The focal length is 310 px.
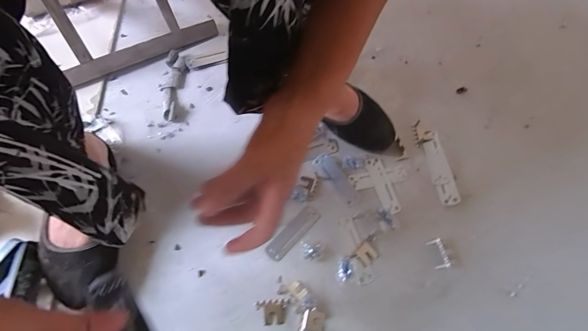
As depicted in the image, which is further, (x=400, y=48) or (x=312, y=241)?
(x=400, y=48)

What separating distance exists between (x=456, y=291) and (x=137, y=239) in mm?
458

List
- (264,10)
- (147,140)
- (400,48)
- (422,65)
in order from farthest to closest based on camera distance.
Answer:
(400,48), (422,65), (147,140), (264,10)

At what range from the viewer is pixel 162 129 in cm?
52.7

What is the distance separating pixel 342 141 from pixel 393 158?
0.294ft

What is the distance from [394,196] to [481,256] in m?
0.147

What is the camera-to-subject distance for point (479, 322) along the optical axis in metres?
0.412

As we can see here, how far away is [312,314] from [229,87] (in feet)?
1.019

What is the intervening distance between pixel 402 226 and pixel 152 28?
62.1cm

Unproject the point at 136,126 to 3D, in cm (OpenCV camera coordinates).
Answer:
(-27.2, -6.7, 53.0)

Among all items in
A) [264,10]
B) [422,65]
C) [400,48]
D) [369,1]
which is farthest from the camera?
[400,48]

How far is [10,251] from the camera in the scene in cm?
40.6

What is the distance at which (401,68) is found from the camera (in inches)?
23.60

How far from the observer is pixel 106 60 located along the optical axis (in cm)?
54.9

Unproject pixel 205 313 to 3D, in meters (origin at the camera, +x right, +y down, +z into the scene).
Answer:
(-0.119, 0.199, 0.414)

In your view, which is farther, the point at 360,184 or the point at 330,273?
the point at 360,184

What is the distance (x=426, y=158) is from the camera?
1.688 feet

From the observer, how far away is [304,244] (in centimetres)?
44.2

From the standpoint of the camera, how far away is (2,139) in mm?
163

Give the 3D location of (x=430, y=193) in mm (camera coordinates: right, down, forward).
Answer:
(216, 43, 486)

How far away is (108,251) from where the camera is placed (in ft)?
1.368

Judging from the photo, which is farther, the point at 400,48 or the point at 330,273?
the point at 400,48

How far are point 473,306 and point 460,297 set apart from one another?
19 millimetres
